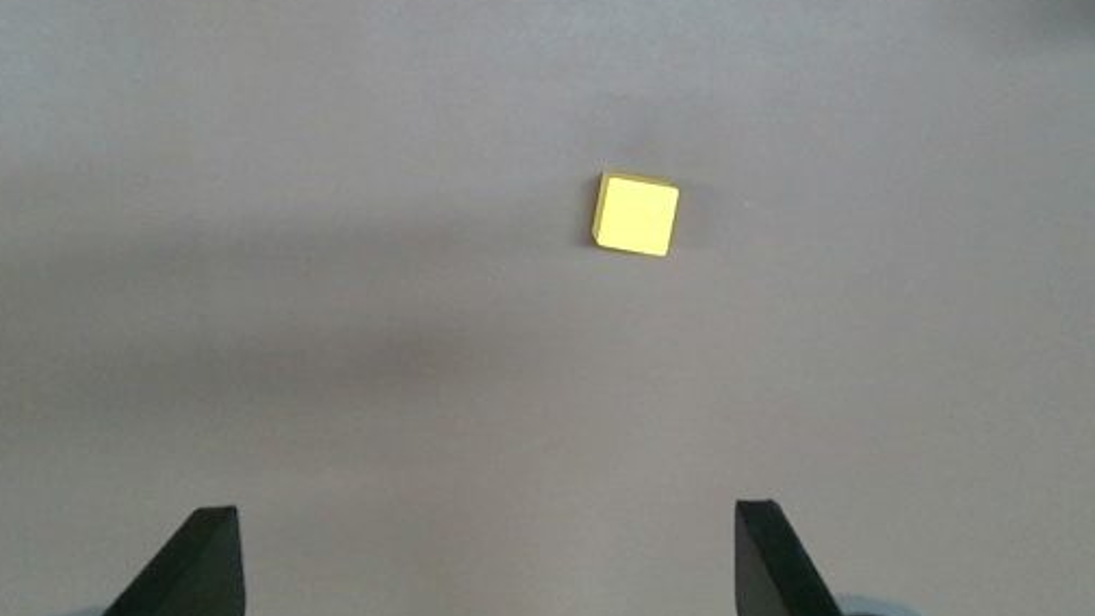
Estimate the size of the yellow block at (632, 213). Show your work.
Physical size ~ 5.5 cm
Opposite edges: (596, 207), (673, 220)
Size in the image = sqrt((673 - 596)**2 + (220 - 207)**2) = 78 px
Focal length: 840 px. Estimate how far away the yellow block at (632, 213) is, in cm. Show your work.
Distance from the camera = focal length * physical size / size in the image = 840 * 5.5 / 78 = 59.2 cm
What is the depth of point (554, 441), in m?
0.665
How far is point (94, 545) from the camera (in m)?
0.672
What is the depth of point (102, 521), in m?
0.669
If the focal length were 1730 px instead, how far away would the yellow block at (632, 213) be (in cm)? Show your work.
Distance from the camera = focal length * physical size / size in the image = 1730 * 5.5 / 78 = 122.0 cm
